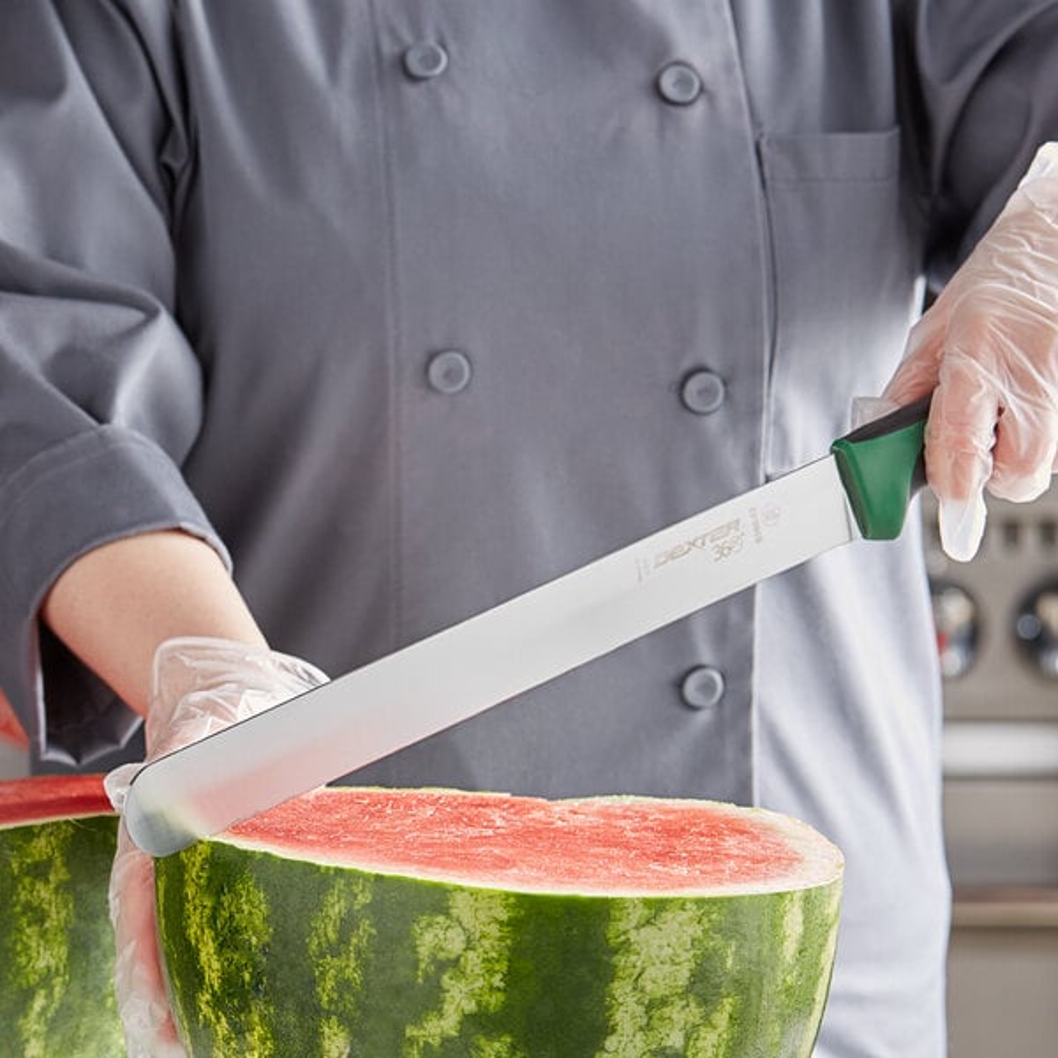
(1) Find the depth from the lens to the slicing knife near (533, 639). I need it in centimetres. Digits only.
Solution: 93.8
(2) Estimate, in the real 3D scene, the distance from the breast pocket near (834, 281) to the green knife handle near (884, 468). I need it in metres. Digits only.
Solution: 0.338
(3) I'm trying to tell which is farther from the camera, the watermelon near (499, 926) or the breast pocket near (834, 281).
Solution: breast pocket
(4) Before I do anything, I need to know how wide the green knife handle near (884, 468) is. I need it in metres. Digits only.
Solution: 0.051
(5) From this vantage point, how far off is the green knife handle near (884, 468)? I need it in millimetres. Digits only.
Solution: 1005
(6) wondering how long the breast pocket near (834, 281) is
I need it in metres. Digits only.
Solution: 0.165
